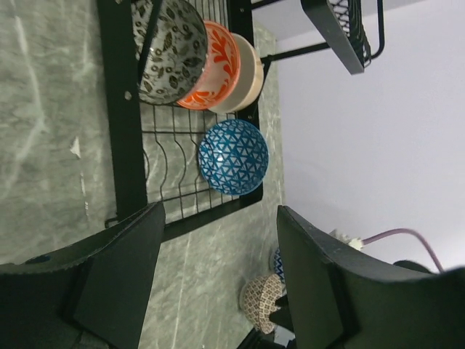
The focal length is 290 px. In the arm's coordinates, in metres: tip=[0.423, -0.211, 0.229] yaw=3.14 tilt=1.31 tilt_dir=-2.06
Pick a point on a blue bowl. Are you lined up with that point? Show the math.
Blue bowl: pixel (233, 149)
Going straight down, the gripper lands at: (26, 210)
Error right in the picture ≈ 0.263 m
Error up in the picture ≈ 0.106 m
Picture right, in the arm's axes = (cos(yaw), sin(yaw)) = (cos(3.14), sin(3.14)) = (-1.000, 0.002)
Picture up, in the arm's axes = (-sin(yaw), cos(yaw)) = (-0.002, -1.000)
Move = error right × picture right + error up × picture up = 0.263 × (-1.000, 0.002) + 0.106 × (-0.002, -1.000) = (-0.263, -0.105) m
New position = tip + move = (0.423, -0.211) + (-0.263, -0.105) = (0.160, -0.316) m
Length of the move = √((-0.263)² + (-0.105)²) = 0.283 m
Lined up (within 0.02 m)? 0.283 ≥ 0.02, so no
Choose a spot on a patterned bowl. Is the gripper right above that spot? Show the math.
Patterned bowl: pixel (221, 75)
Going straight down, the gripper lands at: (26, 210)
Error right in the picture ≈ 0.194 m
Error up in the picture ≈ 0.197 m
Picture right, in the arm's axes = (cos(yaw), sin(yaw)) = (cos(3.14), sin(3.14)) = (-1.000, 0.002)
Picture up, in the arm's axes = (-sin(yaw), cos(yaw)) = (-0.002, -1.000)
Move = error right × picture right + error up × picture up = 0.194 × (-1.000, 0.002) + 0.197 × (-0.002, -1.000) = (-0.194, -0.197) m
New position = tip + move = (0.423, -0.211) + (-0.194, -0.197) = (0.229, -0.408) m
Length of the move = √((-0.194)² + (-0.197)²) = 0.276 m
Lined up (within 0.02 m)? 0.276 ≥ 0.02, so no
